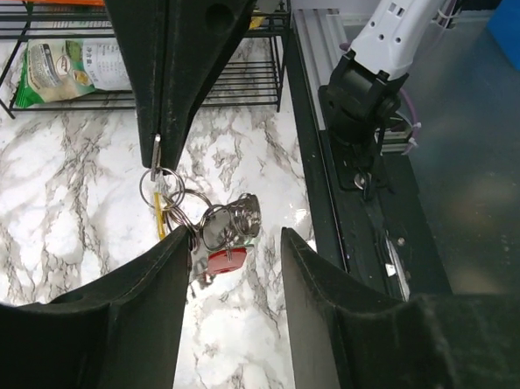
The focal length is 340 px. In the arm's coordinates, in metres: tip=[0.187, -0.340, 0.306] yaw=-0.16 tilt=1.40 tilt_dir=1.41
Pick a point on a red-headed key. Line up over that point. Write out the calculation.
Red-headed key: at (225, 260)
Going straight down, the gripper lands at: (237, 253)
Gap right in the picture: about -0.006 m
Gap up in the picture: about -0.001 m
Picture right, in the arm's axes = (cos(yaw), sin(yaw)) = (cos(-0.16), sin(-0.16)) = (0.987, -0.159)
Picture up, in the arm's axes = (-sin(yaw), cos(yaw)) = (0.159, 0.987)
Move = gap right * picture right + gap up * picture up = -0.006 * (0.987, -0.159) + (-0.001) * (0.159, 0.987) = (-0.006, 0.000) m
Target = tip + move = (0.187, -0.340) + (-0.006, 0.000) = (0.181, -0.340) m
Length of the move = sqrt((-0.006)^2 + 0.000^2) = 0.006 m
Lined up before moving (within 0.02 m)? 0.006 < 0.02, so yes
